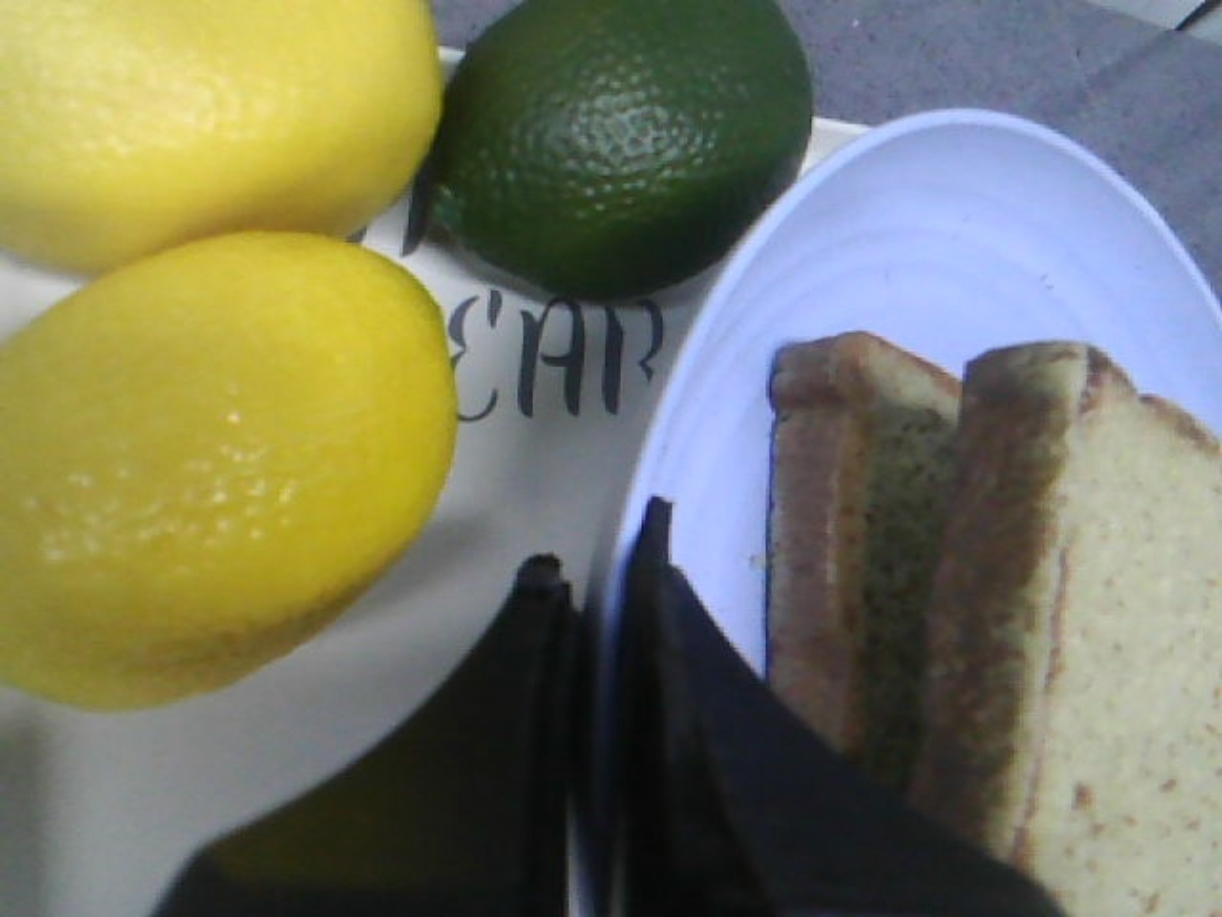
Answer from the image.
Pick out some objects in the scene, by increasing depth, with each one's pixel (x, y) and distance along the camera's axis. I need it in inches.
yellow lemon: [210, 447], 4.9 in
yellow lemon: [128, 128], 5.2 in
bread slice: [1074, 682], 5.4 in
white plate: [98, 812], 5.6 in
bread slice: [863, 426], 6.6 in
white plate: [949, 237], 7.7 in

